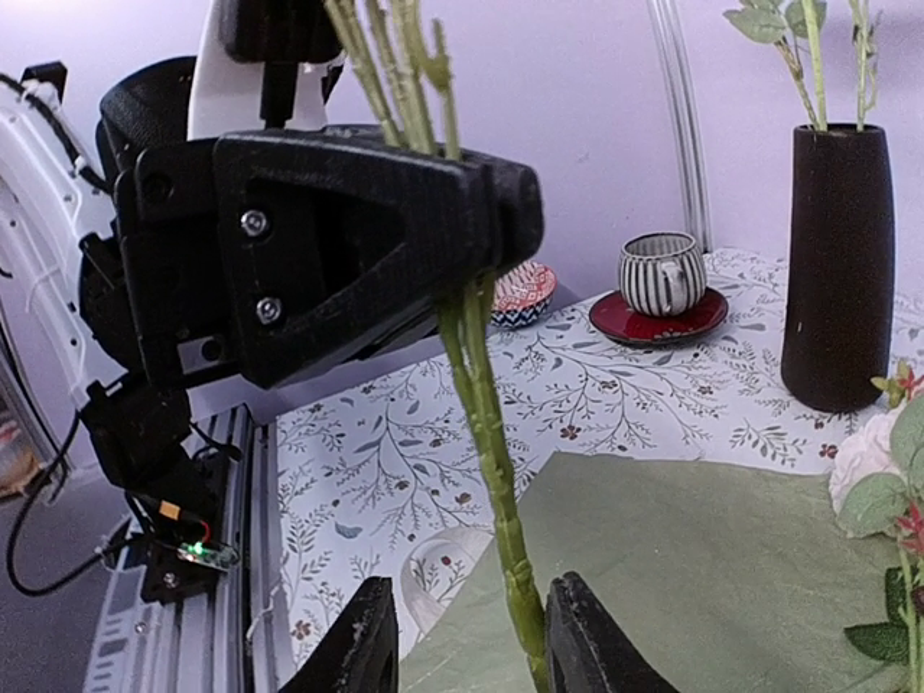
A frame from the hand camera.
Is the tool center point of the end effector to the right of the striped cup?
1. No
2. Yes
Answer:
1
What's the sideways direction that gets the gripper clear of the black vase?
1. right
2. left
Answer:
2
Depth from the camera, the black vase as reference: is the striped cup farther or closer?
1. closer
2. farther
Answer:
2
